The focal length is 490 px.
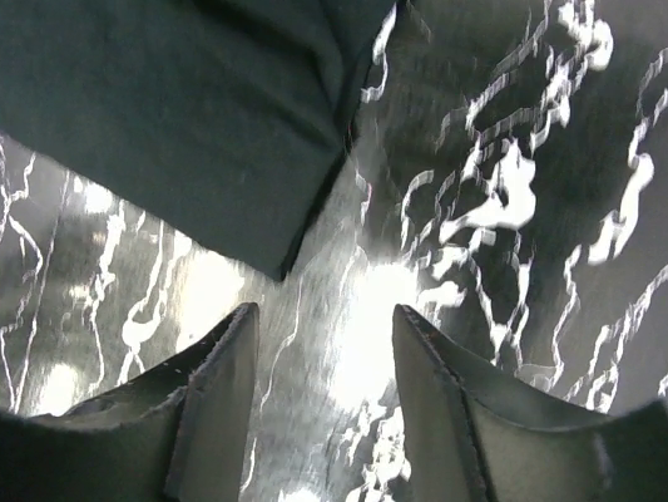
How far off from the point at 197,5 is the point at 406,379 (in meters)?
0.218

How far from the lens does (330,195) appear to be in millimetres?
271

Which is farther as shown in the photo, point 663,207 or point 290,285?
point 290,285

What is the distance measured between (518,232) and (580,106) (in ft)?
0.219

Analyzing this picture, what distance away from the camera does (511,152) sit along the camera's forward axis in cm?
24.5

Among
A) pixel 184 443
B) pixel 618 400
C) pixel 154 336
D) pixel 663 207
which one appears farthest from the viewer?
pixel 154 336

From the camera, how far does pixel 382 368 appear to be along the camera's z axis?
282 millimetres

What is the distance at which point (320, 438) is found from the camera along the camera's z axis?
30.0 cm

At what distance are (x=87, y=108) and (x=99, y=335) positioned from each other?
155 millimetres

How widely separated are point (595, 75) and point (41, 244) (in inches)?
13.47

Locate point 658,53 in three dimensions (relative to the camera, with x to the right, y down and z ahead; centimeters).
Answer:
(14.8, -9.0, 22.2)

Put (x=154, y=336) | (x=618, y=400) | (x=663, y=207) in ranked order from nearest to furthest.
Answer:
1. (x=663, y=207)
2. (x=618, y=400)
3. (x=154, y=336)

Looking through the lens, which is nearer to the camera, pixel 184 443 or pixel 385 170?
pixel 184 443

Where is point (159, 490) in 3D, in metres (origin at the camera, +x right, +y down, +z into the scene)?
(-0.023, 0.031, 0.064)

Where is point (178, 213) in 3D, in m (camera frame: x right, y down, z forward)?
(-0.084, -0.020, 0.263)

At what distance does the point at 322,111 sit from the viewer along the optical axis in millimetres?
231

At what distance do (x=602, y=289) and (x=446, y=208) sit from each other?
87 mm

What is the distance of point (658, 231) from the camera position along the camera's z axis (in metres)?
0.235

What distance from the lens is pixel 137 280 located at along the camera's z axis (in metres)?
0.312

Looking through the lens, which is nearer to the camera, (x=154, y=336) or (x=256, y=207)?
(x=256, y=207)

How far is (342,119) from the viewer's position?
0.252m

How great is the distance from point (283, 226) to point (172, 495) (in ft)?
0.600

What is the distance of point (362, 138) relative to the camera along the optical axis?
262 millimetres
